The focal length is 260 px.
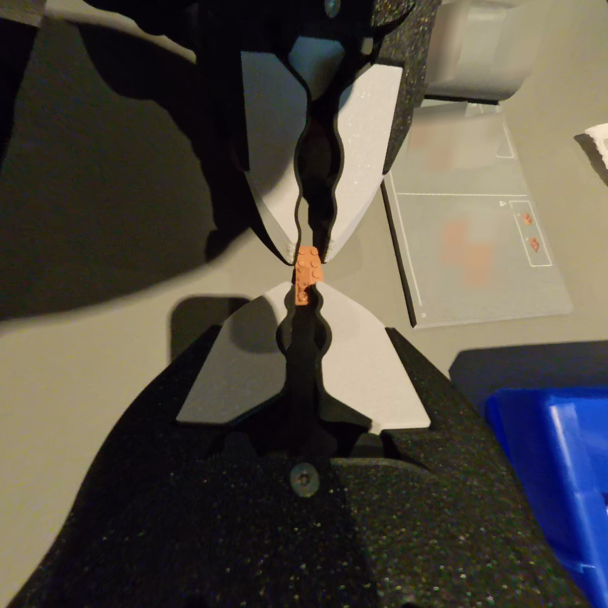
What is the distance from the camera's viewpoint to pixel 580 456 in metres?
0.104

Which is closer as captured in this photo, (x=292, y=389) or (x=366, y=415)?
(x=366, y=415)

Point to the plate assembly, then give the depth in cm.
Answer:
[308,261], 15.6 cm

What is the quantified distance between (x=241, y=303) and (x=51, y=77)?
0.189 m

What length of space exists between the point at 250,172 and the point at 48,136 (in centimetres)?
13.6

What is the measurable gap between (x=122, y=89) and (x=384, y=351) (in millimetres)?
230

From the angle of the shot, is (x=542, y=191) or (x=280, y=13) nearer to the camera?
(x=280, y=13)

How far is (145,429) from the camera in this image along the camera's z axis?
0.061m

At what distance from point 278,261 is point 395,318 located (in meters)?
0.082

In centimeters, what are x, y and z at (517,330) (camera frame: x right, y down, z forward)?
(14.7, 1.8, 17.6)

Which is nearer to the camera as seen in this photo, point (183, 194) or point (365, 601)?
point (365, 601)

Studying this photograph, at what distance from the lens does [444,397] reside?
70mm

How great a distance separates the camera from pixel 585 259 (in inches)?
7.98

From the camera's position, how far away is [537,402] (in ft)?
0.364

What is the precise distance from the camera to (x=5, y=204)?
5.42 inches

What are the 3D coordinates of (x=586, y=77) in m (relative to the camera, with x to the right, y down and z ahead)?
(0.295, -0.237, 0.266)

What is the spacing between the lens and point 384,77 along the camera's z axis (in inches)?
4.24

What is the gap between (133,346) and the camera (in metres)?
0.132
